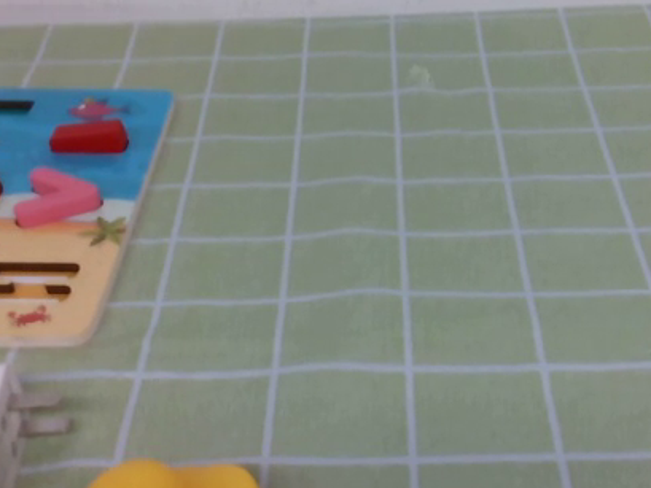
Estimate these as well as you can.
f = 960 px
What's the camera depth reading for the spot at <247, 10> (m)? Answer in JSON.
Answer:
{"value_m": 0.596}
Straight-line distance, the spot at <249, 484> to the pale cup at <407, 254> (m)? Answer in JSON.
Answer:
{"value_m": null}
